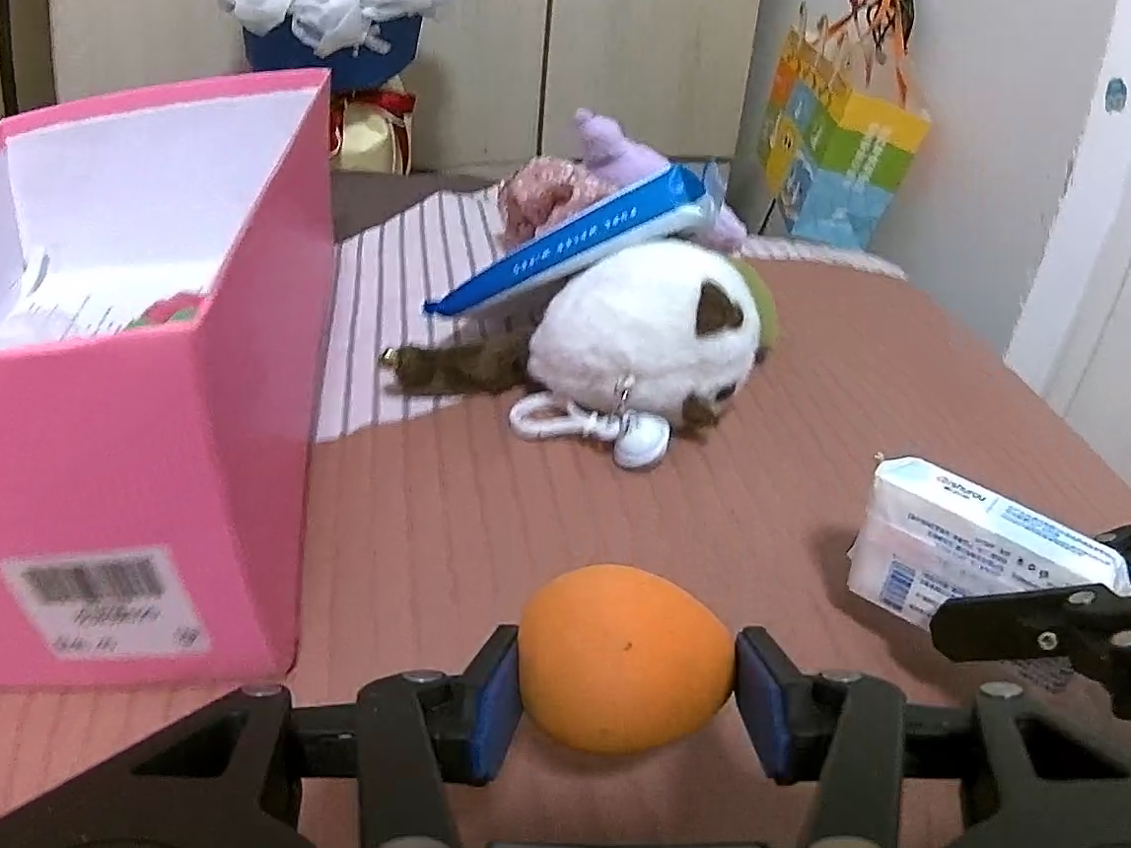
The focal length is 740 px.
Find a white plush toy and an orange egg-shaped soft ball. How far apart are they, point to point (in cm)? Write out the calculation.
White plush toy: pixel (652, 327), depth: about 25.5 cm
Orange egg-shaped soft ball: pixel (624, 658), depth: about 13.3 cm
Difference in the image plane: about 8.5 cm
Depth difference = 25.5 - 13.3 = 12.2 cm
Straight-line distance = sqrt(difference in the image plane^2 + depth difference^2) = sqrt(8.5^2 + 12.2^2) = 14.9 cm
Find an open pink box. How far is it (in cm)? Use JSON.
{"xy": [75, 446], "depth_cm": 11.6}
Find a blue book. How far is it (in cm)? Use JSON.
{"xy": [588, 244], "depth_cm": 27.0}
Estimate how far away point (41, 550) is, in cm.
12.8
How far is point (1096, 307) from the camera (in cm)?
68.2
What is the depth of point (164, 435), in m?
0.12
